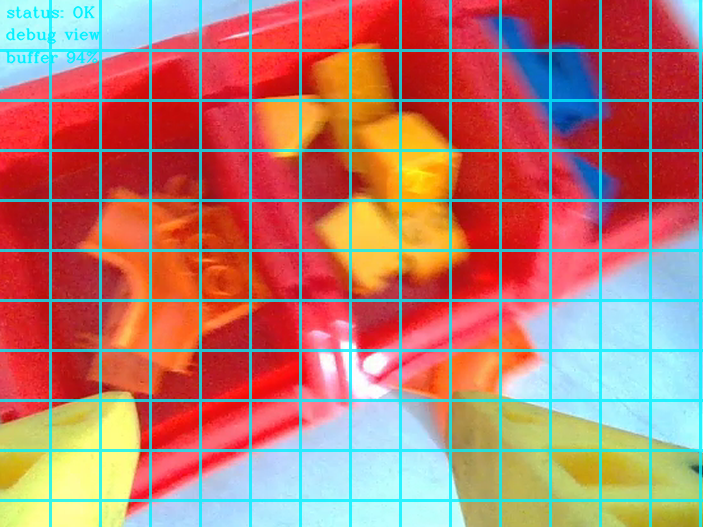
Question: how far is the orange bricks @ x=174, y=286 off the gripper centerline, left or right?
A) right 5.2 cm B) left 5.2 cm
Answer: B

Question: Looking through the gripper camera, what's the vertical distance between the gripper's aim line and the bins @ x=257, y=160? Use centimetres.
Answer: up 0.7 cm

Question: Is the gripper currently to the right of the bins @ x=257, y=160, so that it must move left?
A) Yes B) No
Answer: A

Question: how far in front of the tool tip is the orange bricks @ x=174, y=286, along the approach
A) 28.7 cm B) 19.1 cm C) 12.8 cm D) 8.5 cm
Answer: C

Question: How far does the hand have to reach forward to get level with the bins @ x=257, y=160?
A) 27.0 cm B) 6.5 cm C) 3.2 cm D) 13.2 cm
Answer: D

